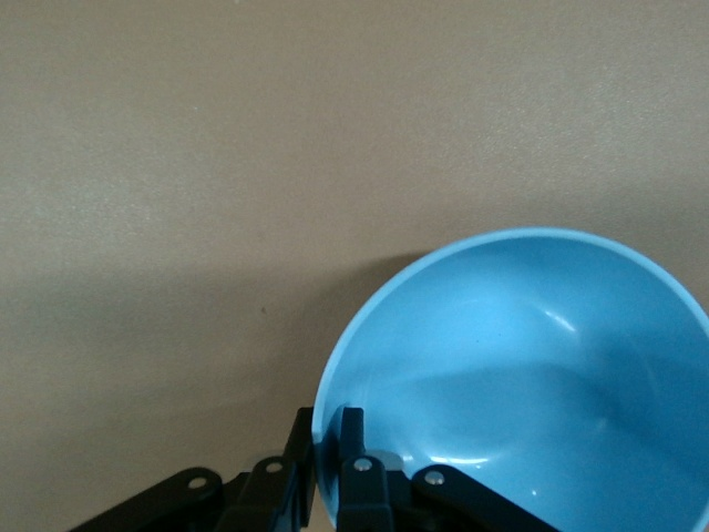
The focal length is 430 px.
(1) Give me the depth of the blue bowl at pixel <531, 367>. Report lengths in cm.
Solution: 18.0 cm
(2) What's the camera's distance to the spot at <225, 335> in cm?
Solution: 18.4 cm
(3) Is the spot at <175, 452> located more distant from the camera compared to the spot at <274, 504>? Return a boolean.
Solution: True
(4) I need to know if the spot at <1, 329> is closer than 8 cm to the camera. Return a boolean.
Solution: False
